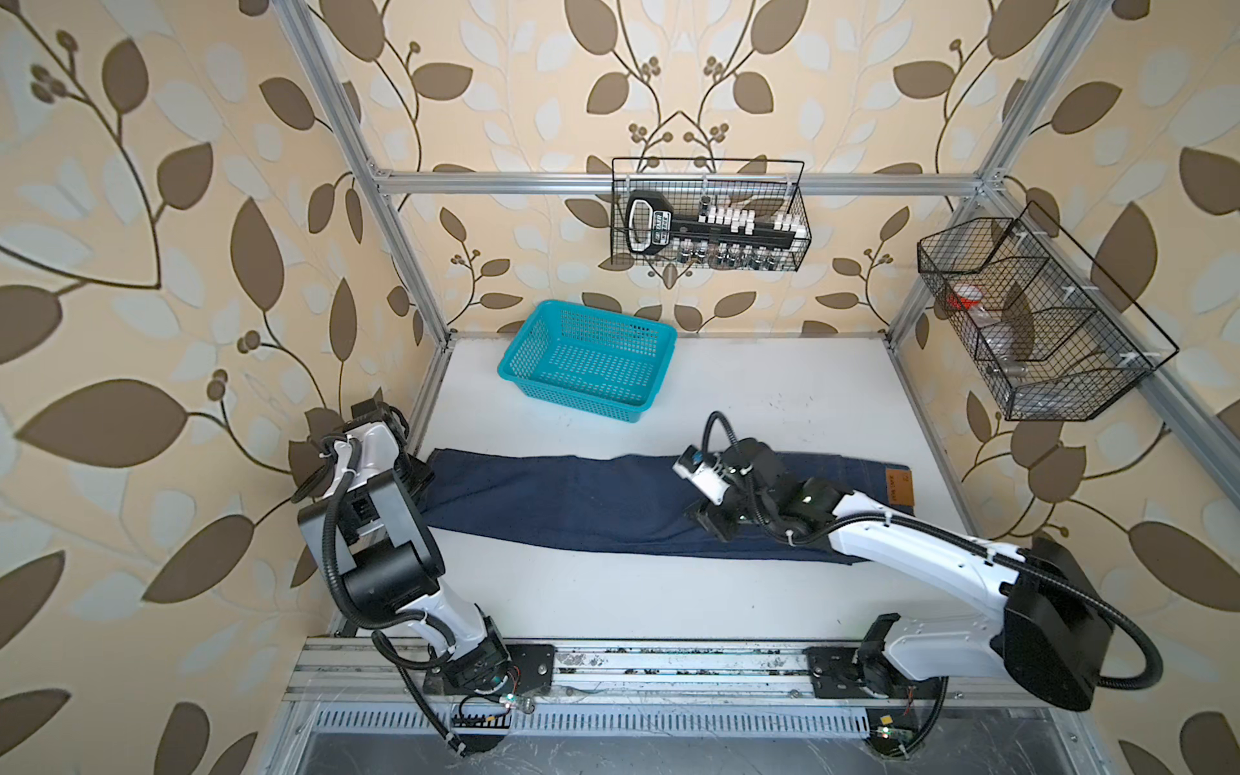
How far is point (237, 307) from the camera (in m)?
0.648
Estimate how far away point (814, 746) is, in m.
0.696
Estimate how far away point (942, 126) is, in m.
0.868
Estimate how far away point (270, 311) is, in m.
0.704
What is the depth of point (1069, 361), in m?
0.728
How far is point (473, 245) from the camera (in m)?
1.069
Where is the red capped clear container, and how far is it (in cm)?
(967, 296), 82.4 cm
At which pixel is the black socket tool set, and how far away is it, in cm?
(709, 237), 86.0 cm
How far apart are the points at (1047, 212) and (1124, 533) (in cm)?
50.7
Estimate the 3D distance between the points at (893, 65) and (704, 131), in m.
0.320
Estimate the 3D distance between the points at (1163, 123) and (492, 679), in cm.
119.4
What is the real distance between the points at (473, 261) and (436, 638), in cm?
79.5
